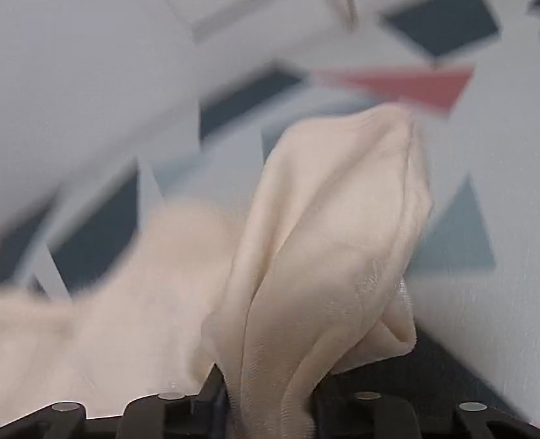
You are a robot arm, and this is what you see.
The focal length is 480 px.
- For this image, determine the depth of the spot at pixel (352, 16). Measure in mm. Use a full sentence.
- Seen from the camera, the spot at pixel (352, 16) lies at a depth of 417 millimetres.
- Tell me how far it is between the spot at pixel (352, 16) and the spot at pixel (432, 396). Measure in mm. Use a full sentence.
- Taking depth into account, the spot at pixel (352, 16) and the spot at pixel (432, 396) are 350 millimetres apart.
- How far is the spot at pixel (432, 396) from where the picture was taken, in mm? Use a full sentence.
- The z-distance from the camera to the spot at pixel (432, 396) is 178 millimetres.
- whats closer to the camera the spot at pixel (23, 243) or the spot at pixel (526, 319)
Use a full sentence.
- Measured from the camera, the closer of the spot at pixel (23, 243) and the spot at pixel (526, 319) is the spot at pixel (526, 319).
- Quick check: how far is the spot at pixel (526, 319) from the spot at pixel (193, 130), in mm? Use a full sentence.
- The Euclidean distance from the spot at pixel (526, 319) to the spot at pixel (193, 130) measures 322 millimetres.
